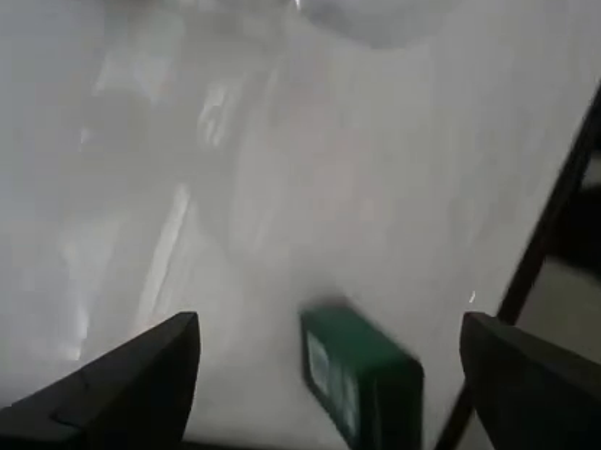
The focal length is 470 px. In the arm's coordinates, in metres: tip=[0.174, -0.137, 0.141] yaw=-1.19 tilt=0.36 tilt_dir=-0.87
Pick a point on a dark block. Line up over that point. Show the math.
Dark block: at (362, 381)
Spot straight below the gripper: (216, 226)
Error right in the picture ≈ 0.050 m
Error up in the picture ≈ -0.062 m
Picture right, in the arm's axes = (cos(yaw), sin(yaw)) = (cos(-1.19), sin(-1.19)) = (0.372, -0.928)
Picture up, in the arm's axes = (-sin(yaw), cos(yaw)) = (0.928, 0.372)
Move = error right × picture right + error up × picture up = 0.050 × (0.372, -0.928) + (-0.062) × (0.928, 0.372) = (-0.039, -0.069) m
New position = tip + move = (0.174, -0.137) + (-0.039, -0.069) = (0.135, -0.206) m
Length of the move = √((-0.039)² + (-0.069)²) = 0.079 m
Lined up before the move (within 0.02 m)? 0.079 ≥ 0.02, so no
